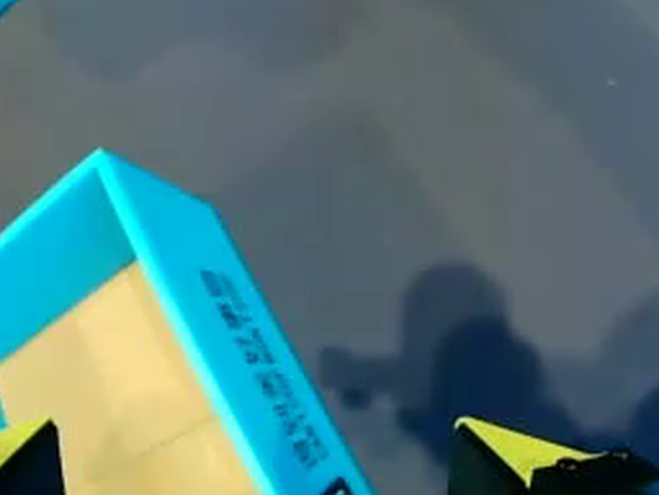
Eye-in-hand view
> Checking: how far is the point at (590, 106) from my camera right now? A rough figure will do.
37 cm.
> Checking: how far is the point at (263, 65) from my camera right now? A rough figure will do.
44 cm.
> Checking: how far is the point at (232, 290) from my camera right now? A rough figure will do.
36 cm.
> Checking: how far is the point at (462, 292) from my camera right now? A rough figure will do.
37 cm.
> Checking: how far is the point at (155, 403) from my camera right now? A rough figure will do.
41 cm.
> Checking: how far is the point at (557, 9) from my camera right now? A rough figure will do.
39 cm.
